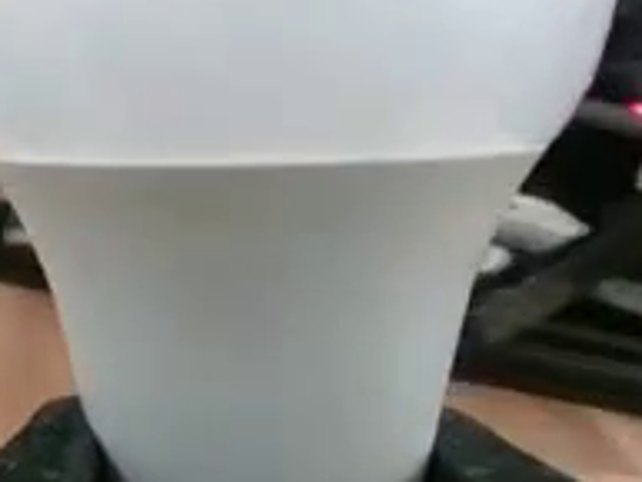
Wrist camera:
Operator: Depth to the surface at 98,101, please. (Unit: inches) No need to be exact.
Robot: 3 inches
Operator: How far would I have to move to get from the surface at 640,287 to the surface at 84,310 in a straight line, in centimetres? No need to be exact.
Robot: 66 centimetres
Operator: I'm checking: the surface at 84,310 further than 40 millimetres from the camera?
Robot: yes
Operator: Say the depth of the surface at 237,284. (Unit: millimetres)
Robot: 76 millimetres
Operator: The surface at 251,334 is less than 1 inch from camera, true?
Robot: no
